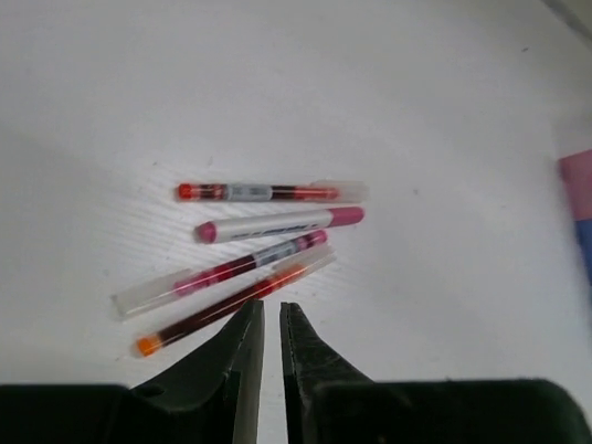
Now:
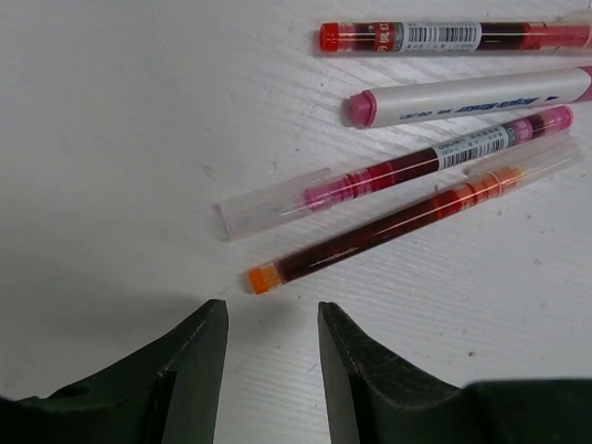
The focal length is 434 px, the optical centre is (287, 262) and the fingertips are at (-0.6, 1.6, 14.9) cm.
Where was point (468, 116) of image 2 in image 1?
[271, 236]
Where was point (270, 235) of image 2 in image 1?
[151, 315]
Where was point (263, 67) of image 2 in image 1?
[143, 208]
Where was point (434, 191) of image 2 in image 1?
[256, 281]
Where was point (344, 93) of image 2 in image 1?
[195, 223]
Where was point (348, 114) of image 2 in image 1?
[199, 235]
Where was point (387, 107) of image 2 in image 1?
[223, 231]
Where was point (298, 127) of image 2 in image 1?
[168, 244]
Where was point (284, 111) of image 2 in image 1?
[158, 234]
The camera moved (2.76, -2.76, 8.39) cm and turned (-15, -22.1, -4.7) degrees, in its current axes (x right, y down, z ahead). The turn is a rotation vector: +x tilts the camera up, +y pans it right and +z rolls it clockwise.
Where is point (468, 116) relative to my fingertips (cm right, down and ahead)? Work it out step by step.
Match in image 1: (271, 236)
Lens distortion: small, but the parallax is too slight for a reliable depth
Estimated depth ~ 16.7 cm
Right of the camera = (x - centre x) * depth / focal length = (468 - 287) * 16.7 / 434 = 7.0 cm
Down from the camera = (y - centre y) * depth / focal length = (116 - 262) * 16.7 / 434 = -5.6 cm
From the fingertips = (right, down, depth) - fingertips = (7.0, -5.6, 16.7) - (-0.6, 1.6, 14.9) = (7.6, -7.2, 1.8) cm
Between the fingers? no
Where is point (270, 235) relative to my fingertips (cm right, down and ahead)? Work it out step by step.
Match in image 1: (151, 315)
Lens distortion: small
With the camera's turn undone = (151, 315) rotated by (15, 22.1, 4.7) degrees = (324, 195)
Disparity in x = 324 - 270 = 54 px
Pixels from centre = 324 - 287 = 37 px
Depth = (focal length * move right - pixels from centre * move ahead) / disparity = (434 * 2.76 - 37 * 8.39) / 54 = (1197.84 - 310.43) / 54 = 887.41 / 54 = 16.4 cm
Right of the camera = (x - centre x) * depth / focal length = (270 - 287) * 16.4 / 434 = -0.6 cm
Down from the camera = (y - centre y) * depth / focal length = (235 - 262) * 16.4 / 434 = -1.0 cm
From the fingertips = (right, down, depth) - fingertips = (-0.6, -1.0, 16.4) - (-0.6, 1.6, 14.9) = (0.0, -2.6, 1.5) cm
Between the fingers? no
